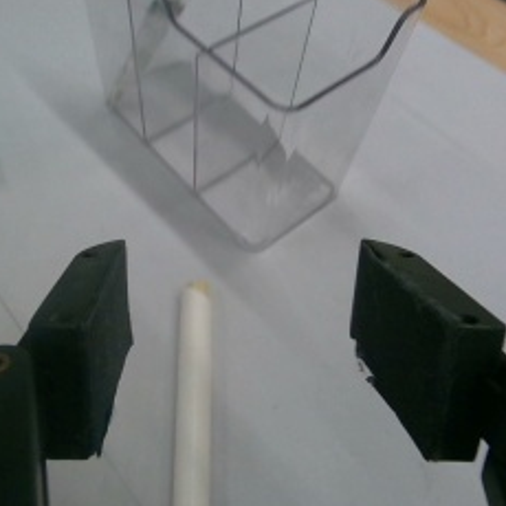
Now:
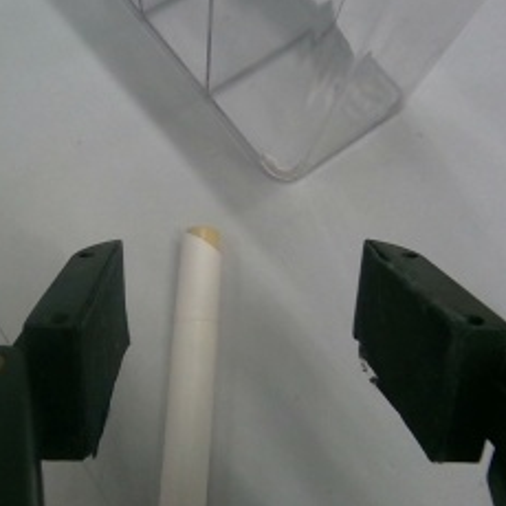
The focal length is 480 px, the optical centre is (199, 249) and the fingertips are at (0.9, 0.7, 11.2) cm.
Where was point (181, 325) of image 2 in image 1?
[184, 354]
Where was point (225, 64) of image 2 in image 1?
[207, 172]
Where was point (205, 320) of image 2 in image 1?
[202, 348]
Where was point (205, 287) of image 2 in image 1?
[201, 323]
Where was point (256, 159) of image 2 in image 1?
[233, 236]
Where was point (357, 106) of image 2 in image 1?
[301, 194]
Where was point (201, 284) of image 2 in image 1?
[198, 322]
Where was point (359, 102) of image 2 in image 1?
[302, 191]
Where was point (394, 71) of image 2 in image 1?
[325, 170]
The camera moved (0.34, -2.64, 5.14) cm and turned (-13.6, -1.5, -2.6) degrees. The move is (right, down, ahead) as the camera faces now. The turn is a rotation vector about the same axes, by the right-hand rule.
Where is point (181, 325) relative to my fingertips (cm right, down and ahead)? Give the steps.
In image 1: (184, 354)
Lens distortion: small
Corrected for the turn = (184, 354) rotated by (13.6, 1.5, 2.6) degrees = (195, 238)
Parallax in y = 238 - 325 = -87 px
Pixels from centre = 238 - 249 = -11 px
Depth = (focal length * move down - pixels from centre * move ahead) / parallax = (480 * (-2.64) - (-11) * 5.14) / (-87) = (-1267.2 - (-56.54)) / (-87) = -1210.66 / (-87) = 13.9 cm
Right of the camera = (x - centre x) * depth / focal length = (181 - 199) * 13.9 / 480 = -0.5 cm
Down from the camera = (y - centre y) * depth / focal length = (325 - 249) * 13.9 / 480 = 2.2 cm
Offset = (right, down, depth) - fingertips = (-0.5, 2.2, 13.9) - (0.9, 0.7, 11.2) = (-1.4, 1.5, 2.7) cm
If I closed now, would that point be between the fingertips? no
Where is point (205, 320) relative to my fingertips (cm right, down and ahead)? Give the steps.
In image 1: (202, 348)
Lens distortion: small
Corrected for the turn = (202, 348) rotated by (13.6, 1.5, 2.6) degrees = (213, 233)
Parallax in y = 233 - 320 = -87 px
Pixels from centre = 233 - 249 = -16 px
Depth = (focal length * move down - pixels from centre * move ahead) / parallax = (480 * (-2.64) - (-16) * 5.14) / (-87) = (-1267.2 - (-82.24)) / (-87) = -1184.96 / (-87) = 13.6 cm
Right of the camera = (x - centre x) * depth / focal length = (205 - 199) * 13.6 / 480 = 0.2 cm
Down from the camera = (y - centre y) * depth / focal length = (320 - 249) * 13.6 / 480 = 2.0 cm
Offset = (right, down, depth) - fingertips = (0.2, 2.0, 13.6) - (0.9, 0.7, 11.2) = (-0.7, 1.3, 2.4) cm
If I closed now, would that point be between the fingertips? no
